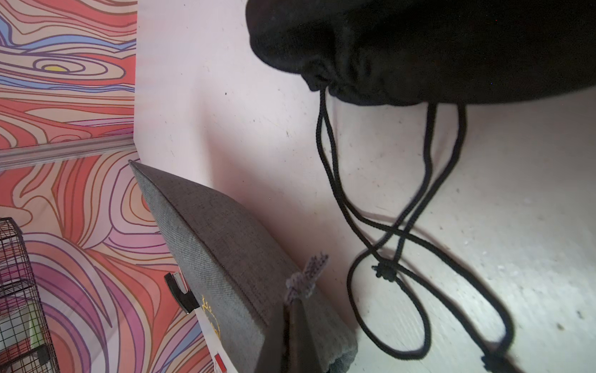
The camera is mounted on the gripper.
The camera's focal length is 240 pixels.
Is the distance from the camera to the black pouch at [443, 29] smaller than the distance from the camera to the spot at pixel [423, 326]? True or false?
True
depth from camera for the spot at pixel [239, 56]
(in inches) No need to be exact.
About 9 in
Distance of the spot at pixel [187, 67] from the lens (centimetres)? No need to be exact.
About 31 cm
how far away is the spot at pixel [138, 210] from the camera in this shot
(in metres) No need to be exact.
About 0.70 m
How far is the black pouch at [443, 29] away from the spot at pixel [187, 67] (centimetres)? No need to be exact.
About 32 cm
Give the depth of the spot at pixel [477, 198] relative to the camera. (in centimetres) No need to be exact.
About 11 cm
